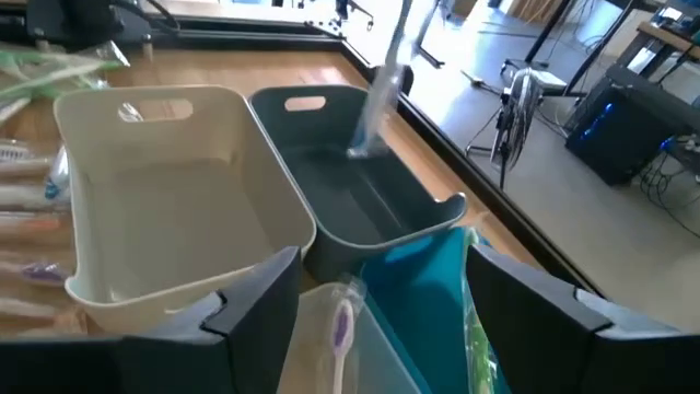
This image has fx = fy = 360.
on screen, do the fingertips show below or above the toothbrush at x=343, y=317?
above
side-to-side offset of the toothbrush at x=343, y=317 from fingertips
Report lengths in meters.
0.018 meters left
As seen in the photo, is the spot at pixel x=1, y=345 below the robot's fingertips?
yes
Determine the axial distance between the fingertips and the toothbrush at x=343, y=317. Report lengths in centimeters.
~7.6 centimeters
